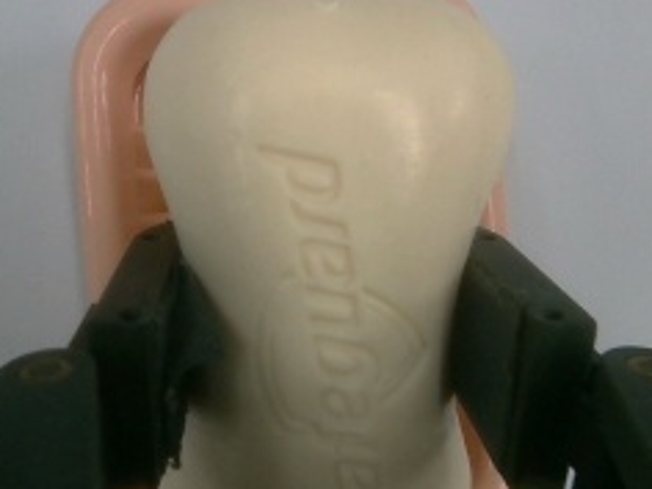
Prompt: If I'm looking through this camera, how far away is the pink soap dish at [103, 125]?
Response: Somewhere near 11.8cm.

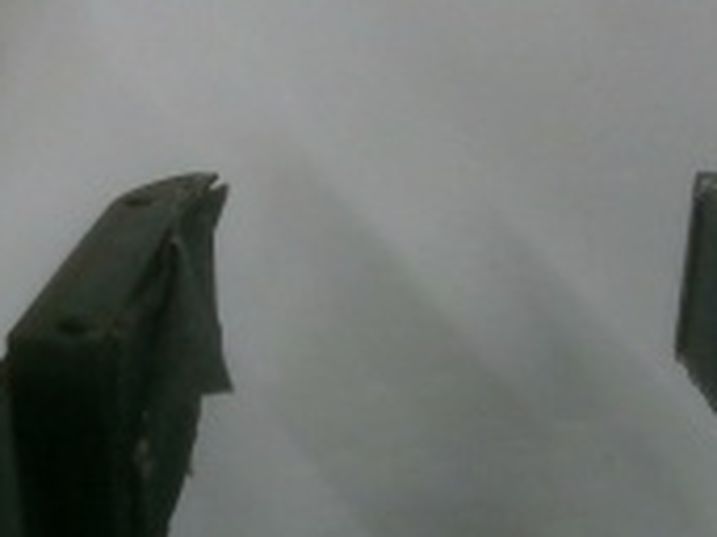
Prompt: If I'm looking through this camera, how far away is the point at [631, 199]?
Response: Somewhere near 13.9cm.

